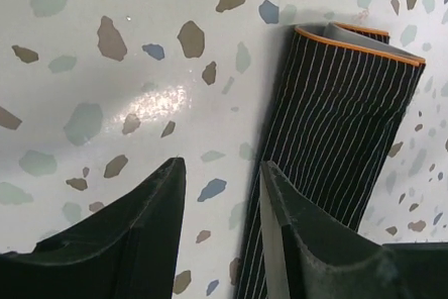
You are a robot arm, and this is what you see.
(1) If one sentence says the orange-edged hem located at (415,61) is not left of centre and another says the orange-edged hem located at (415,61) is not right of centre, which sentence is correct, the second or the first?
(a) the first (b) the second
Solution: (a)
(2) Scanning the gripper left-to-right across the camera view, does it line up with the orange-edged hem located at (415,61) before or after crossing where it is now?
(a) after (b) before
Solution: (a)
